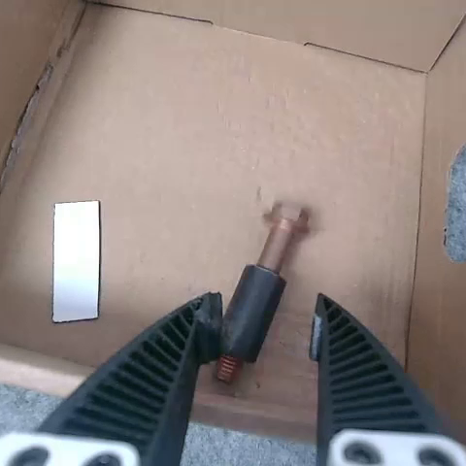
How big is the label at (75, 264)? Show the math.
True size ≈ 5.0 cm
Opposite edges: (75, 321), (77, 202)
Apparent size = √((77 − 75)² + (321 − 202)²) = 119 px
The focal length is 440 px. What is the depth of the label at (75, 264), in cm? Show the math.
Distance = focal length × true size ÷ apparent size = 440 × 5.0 ÷ 119 = 18.5 cm
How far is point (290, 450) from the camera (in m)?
0.166
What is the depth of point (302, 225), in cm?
18.7
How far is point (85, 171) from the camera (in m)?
0.193
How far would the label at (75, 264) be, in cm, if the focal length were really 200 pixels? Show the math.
Distance = focal length × true size ÷ apparent size = 200 × 5.0 ÷ 119 = 8.4 cm
